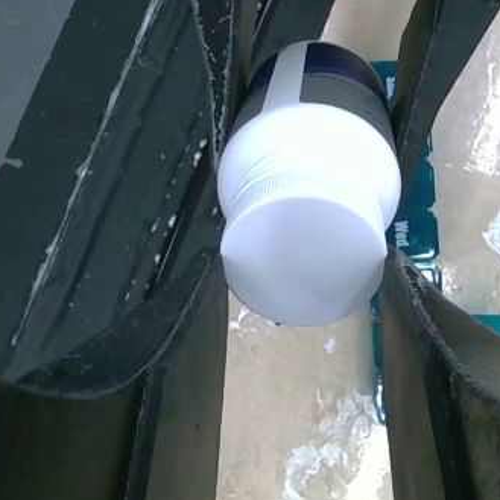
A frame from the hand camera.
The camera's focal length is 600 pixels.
Looking at the round white bottle cap at pixel (304,248), how wide is it? 36 mm
Estimate the camera's range to the teal pill-organiser strip at pixel (412,233). 329 mm
